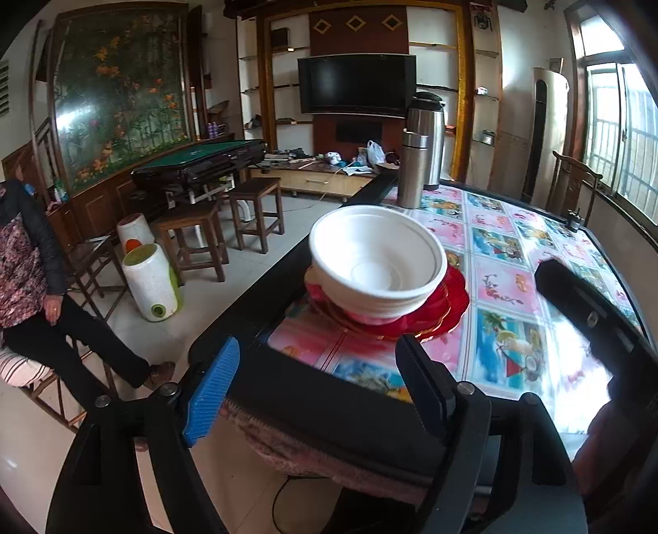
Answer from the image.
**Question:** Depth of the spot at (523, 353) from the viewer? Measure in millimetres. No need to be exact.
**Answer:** 232

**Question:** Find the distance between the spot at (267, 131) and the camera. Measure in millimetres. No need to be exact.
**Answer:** 2747

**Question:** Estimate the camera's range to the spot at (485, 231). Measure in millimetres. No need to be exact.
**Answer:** 489

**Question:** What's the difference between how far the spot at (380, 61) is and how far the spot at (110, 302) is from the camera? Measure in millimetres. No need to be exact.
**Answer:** 360

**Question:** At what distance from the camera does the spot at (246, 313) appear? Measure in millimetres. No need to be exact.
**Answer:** 312

